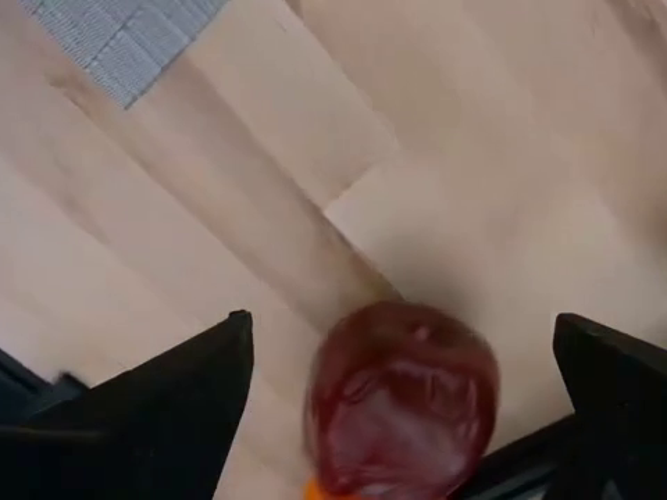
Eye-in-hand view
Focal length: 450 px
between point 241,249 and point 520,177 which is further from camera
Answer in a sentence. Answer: Point 241,249 is further away.
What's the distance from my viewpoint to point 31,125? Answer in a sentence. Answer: It's about 200 mm away.
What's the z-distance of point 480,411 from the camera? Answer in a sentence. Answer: Point 480,411 sits about 170 mm away.
